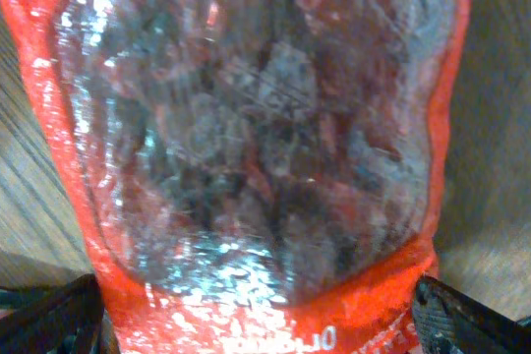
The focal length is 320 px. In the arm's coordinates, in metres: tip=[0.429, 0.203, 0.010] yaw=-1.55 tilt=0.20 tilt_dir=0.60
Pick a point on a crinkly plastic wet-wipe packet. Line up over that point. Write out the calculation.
Crinkly plastic wet-wipe packet: at (242, 114)
Spot straight below the gripper: (255, 293)
Offset right in the picture ≈ -0.003 m
Offset up in the picture ≈ 0.053 m
Picture right, in the arm's axes = (cos(yaw), sin(yaw)) = (cos(-1.55), sin(-1.55)) = (0.021, -1.000)
Picture up, in the arm's axes = (-sin(yaw), cos(yaw)) = (1.000, 0.021)
Move = offset right × picture right + offset up × picture up = -0.003 × (0.021, -1.000) + 0.053 × (1.000, 0.021) = (0.053, 0.004) m
Goal = tip + move = (0.429, 0.203) + (0.053, 0.004) = (0.482, 0.207) m
Distance to move = √(0.053² + 0.004²) = 0.053 m
Lined up already (within 0.02 m)? 0.053 ≥ 0.02, so no
